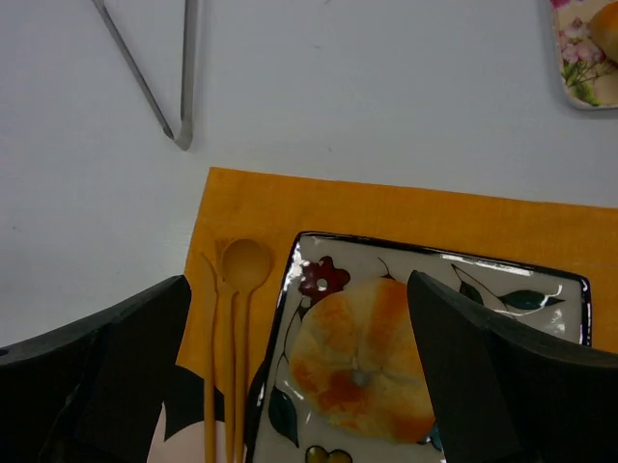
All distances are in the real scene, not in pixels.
point-to-point distance the point at [297, 174]–the point at [123, 121]: 19.5 cm
the point at [123, 121] distance to camera: 38.2 cm
the point at [329, 96] distance from the point at [296, 164]: 6.9 cm
distance from camera to the point at [313, 18]: 36.3 cm
extra depth of the point at [590, 85] over the point at [78, 441]: 21.6 cm
range to the point at [296, 164]: 33.5 cm
distance camera to the point at [297, 174]: 33.2 cm
